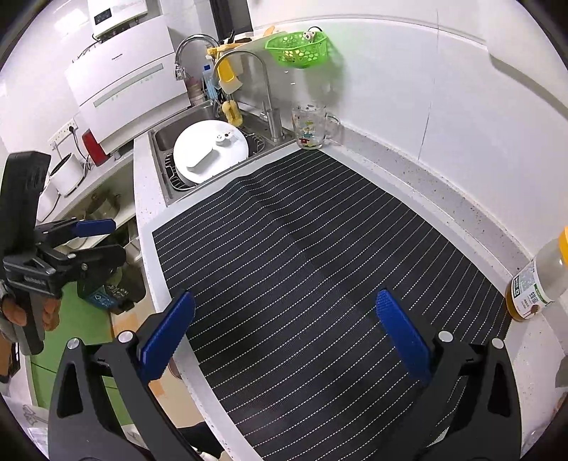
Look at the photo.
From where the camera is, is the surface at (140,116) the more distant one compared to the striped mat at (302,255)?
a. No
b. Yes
b. Yes
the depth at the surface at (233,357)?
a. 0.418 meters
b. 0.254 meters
b. 0.254 meters
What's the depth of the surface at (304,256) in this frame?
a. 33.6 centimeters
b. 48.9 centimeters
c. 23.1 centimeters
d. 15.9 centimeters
a. 33.6 centimeters
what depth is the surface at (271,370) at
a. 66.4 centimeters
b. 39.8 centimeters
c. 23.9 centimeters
c. 23.9 centimeters
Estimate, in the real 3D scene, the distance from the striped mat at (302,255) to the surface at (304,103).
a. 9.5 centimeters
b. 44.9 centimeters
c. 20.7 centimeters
b. 44.9 centimeters
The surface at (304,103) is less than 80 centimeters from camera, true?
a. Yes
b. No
a. Yes
